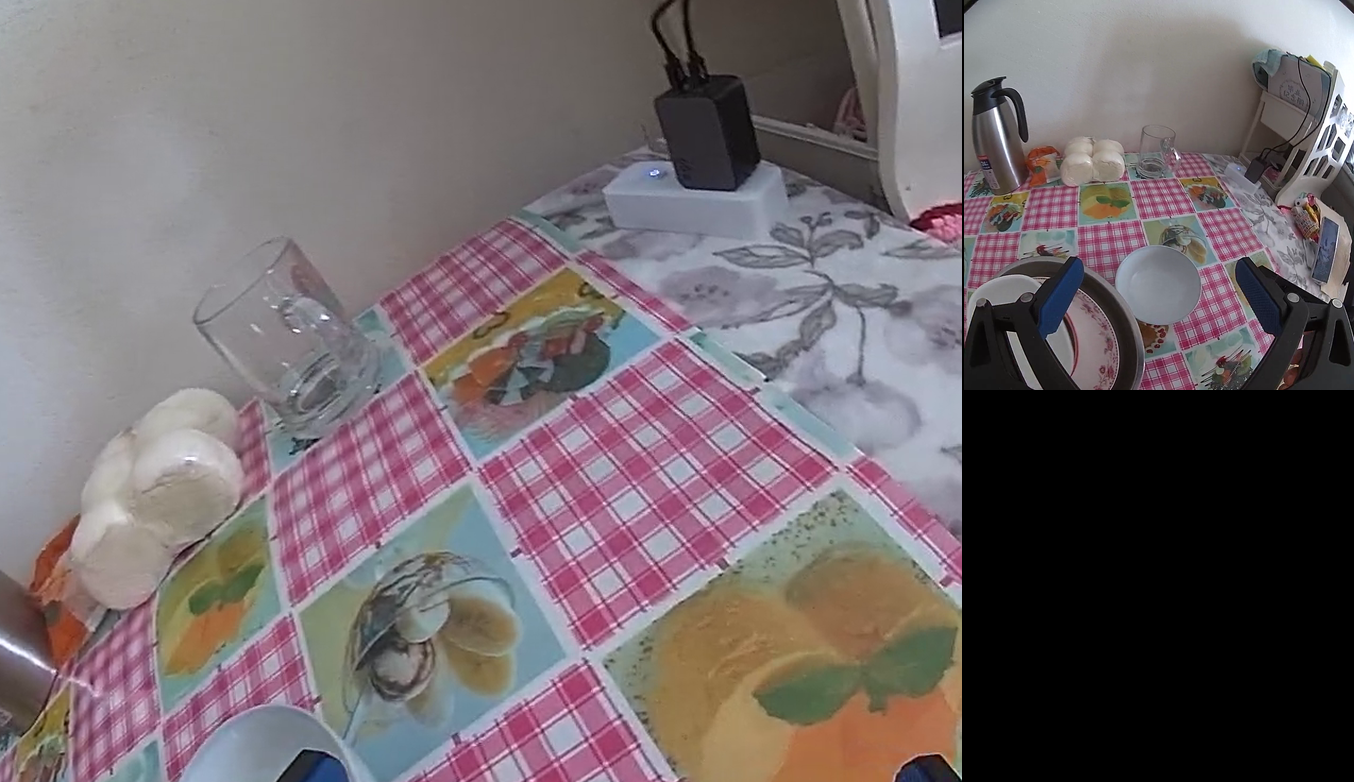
I'm trying to figure out if the spot at (913, 655) or the pale bowl at (227, 770) is closer to the camera. Which?
spot at (913, 655)
Let me know the depth of the spot at (513, 527). Answer in centimeters. Digits only.
29.0
Given the spot at (184, 508) and the spot at (455, 686), return the one closer to the camera.
spot at (455, 686)
Depth of the spot at (673, 410) from the viewer? Answer in centimeters. Digits only.
29.3
